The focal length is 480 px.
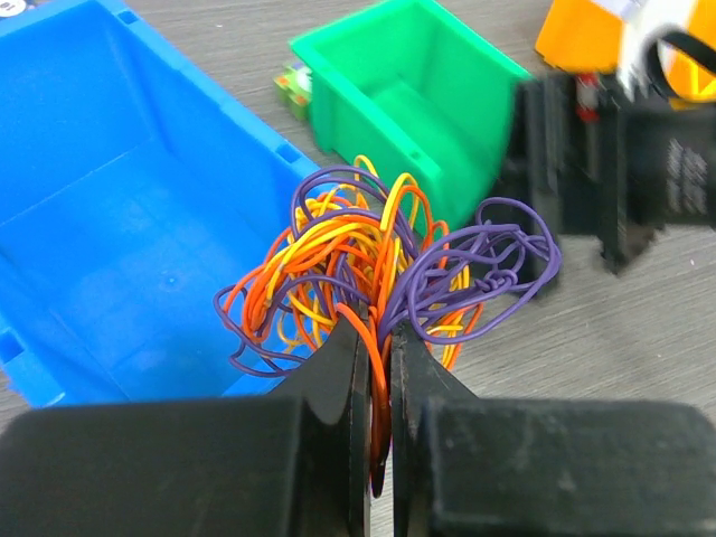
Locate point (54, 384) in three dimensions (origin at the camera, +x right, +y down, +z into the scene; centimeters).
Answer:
(-11.1, 4.2, 18.4)

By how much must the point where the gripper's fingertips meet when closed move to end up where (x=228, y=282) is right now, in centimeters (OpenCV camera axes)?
(-9.2, -1.0, 17.7)

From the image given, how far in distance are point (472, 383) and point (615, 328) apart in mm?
115

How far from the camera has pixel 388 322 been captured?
123 mm

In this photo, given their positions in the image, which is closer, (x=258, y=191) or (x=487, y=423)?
(x=487, y=423)

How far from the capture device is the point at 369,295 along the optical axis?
0.447 feet

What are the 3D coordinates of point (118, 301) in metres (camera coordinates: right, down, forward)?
(-0.151, 0.021, 0.315)

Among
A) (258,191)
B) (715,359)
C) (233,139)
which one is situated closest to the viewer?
(233,139)

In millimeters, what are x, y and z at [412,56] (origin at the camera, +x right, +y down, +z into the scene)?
(45, -174, 393)

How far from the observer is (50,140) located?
322mm

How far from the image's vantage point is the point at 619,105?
0.20 meters

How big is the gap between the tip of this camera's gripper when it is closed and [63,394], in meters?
0.12

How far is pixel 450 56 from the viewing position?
0.36 metres

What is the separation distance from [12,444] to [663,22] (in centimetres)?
26.7

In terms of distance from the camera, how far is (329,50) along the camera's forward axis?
34.1 cm

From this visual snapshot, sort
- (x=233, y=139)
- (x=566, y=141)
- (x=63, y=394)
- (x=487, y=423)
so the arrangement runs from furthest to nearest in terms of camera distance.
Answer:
(x=233, y=139) → (x=566, y=141) → (x=63, y=394) → (x=487, y=423)

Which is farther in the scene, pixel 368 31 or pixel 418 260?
pixel 368 31

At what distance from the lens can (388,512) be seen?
25.9 centimetres

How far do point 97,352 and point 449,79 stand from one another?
0.31 m

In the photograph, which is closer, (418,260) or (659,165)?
(418,260)

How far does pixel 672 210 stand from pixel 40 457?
23.8 centimetres

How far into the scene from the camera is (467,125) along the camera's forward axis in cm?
39.0

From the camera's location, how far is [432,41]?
0.37m

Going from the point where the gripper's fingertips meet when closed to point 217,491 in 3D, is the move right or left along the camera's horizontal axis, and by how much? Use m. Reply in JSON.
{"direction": "left", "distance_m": 0.017}

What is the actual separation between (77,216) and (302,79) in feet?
0.63

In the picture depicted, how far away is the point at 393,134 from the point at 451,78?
117mm

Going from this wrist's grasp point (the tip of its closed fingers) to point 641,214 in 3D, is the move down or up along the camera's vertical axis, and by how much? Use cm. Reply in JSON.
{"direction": "up", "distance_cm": 4.4}
